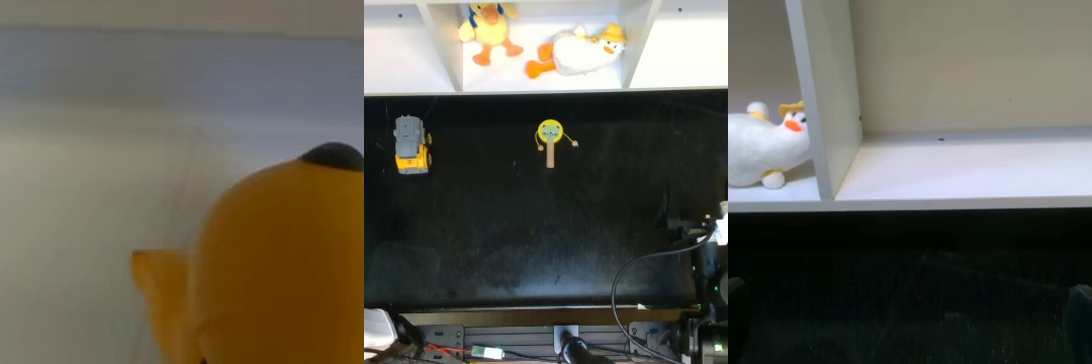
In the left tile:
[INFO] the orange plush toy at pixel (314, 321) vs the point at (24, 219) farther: point at (24, 219)
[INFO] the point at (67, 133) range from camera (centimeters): 27.2
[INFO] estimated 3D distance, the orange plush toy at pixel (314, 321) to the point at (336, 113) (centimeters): 16.9
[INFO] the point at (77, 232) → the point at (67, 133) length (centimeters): 5.0
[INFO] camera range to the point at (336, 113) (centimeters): 24.3
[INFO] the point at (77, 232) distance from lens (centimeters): 24.4
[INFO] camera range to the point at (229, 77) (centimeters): 26.7
